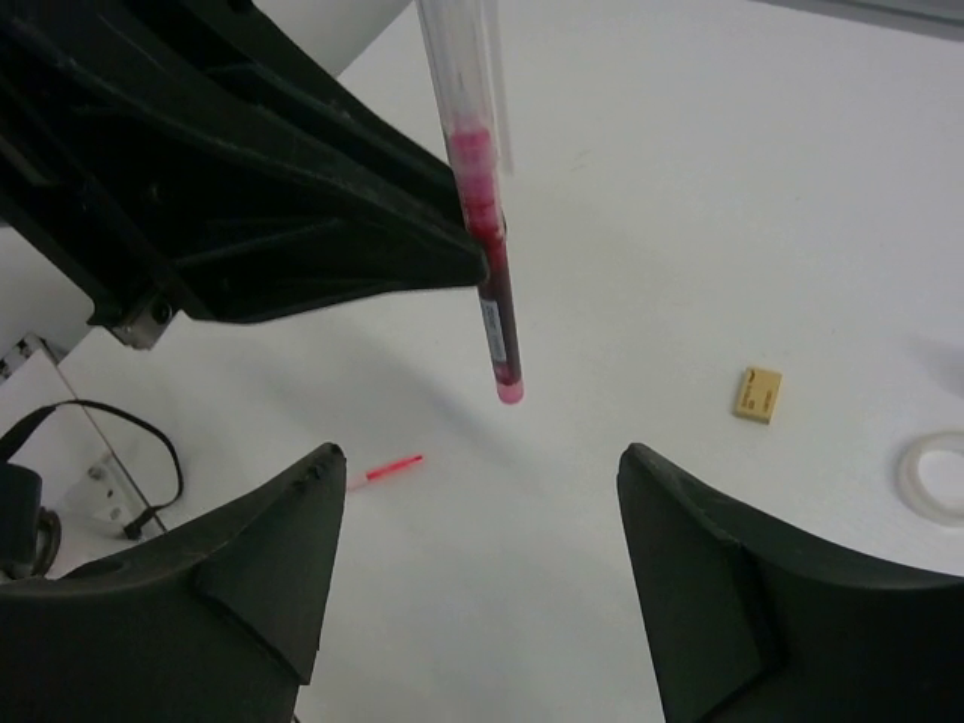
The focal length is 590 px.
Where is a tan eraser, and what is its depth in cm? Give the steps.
Location: (758, 395)
Opposite edges: (751, 420), (764, 370)
Apparent span = √((764 - 751)² + (420 - 370)²) = 52 px
Real span ≈ 3.4 cm
Distance from the camera = focal length × real span / apparent span = 590 × 3.4 / 52 = 38.6 cm
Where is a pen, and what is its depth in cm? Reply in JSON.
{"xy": [457, 30], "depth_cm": 10.1}
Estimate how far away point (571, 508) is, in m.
0.392
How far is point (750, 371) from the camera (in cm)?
38.3
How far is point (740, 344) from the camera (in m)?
0.405
